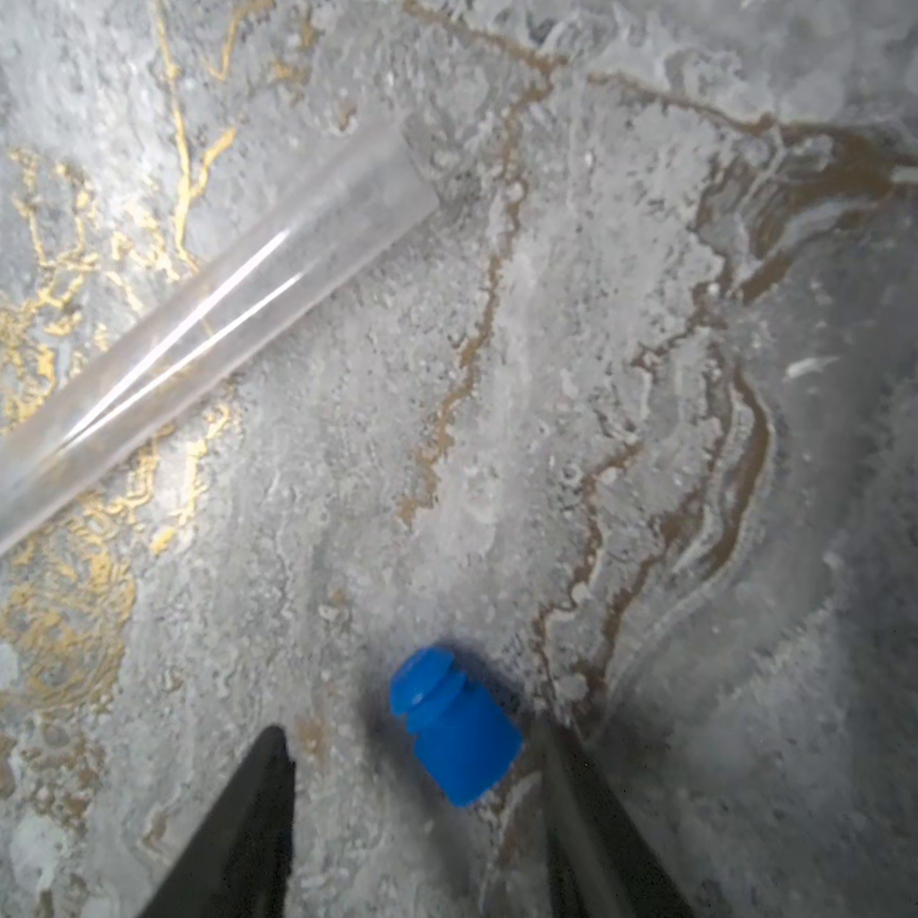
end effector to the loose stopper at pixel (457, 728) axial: 6 mm
